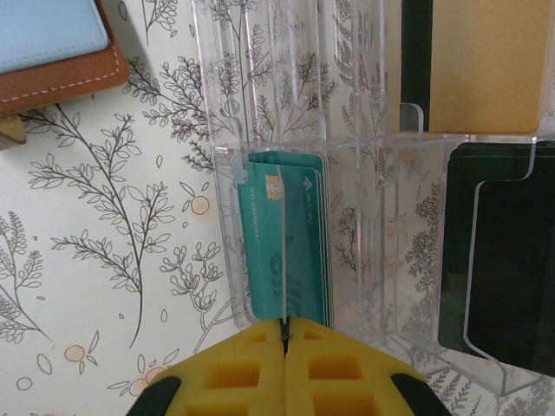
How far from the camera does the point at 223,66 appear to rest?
15.4 cm

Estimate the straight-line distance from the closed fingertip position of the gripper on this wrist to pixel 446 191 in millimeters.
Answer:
85

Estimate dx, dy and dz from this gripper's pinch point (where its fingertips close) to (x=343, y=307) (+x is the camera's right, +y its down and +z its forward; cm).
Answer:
(3.9, 2.8, 12.2)

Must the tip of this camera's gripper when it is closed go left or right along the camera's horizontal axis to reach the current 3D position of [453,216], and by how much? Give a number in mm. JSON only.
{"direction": "right", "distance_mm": 66}

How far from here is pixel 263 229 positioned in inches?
6.20

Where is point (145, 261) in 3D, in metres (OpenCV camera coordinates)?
(-0.064, 0.025, 0.160)

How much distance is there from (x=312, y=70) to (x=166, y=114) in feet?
0.250

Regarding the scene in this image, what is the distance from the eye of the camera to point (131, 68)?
140 mm

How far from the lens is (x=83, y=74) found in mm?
118

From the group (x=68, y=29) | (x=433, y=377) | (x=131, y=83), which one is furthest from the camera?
(x=433, y=377)

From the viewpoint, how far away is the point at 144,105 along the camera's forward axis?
0.145 metres

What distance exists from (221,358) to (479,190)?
0.347ft

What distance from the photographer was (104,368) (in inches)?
6.42

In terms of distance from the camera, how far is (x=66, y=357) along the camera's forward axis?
155mm

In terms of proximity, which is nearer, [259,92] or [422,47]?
[422,47]

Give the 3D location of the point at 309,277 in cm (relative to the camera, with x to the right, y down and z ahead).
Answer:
(1.2, 2.9, 14.0)

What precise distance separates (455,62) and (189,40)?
4.21 inches

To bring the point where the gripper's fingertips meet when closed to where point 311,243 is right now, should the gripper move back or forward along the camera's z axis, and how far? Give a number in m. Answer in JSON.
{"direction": "forward", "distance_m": 0.041}

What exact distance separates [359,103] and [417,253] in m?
0.111

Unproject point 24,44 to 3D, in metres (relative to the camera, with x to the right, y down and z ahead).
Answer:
(-0.086, -0.055, 0.112)

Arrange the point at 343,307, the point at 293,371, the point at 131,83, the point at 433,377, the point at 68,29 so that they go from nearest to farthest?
the point at 293,371 < the point at 68,29 < the point at 131,83 < the point at 343,307 < the point at 433,377

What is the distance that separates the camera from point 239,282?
18.2cm

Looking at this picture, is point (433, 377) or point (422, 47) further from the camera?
point (433, 377)

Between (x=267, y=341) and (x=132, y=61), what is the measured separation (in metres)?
0.125

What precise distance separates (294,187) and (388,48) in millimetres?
66

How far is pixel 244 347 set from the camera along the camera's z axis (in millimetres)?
74

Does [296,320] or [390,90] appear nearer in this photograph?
[296,320]
